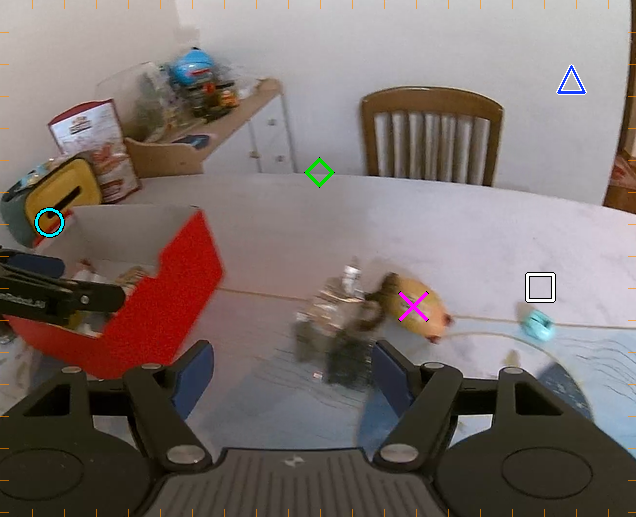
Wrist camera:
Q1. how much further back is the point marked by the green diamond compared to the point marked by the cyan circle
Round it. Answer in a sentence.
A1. I'd say 84 cm.

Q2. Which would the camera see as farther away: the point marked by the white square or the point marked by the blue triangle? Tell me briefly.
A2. The point marked by the blue triangle.

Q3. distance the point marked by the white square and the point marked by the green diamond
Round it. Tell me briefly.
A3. ~109 cm

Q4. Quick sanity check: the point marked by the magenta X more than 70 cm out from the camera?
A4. no

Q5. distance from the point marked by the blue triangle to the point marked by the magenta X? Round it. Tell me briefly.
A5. About 113 cm, straight-line.

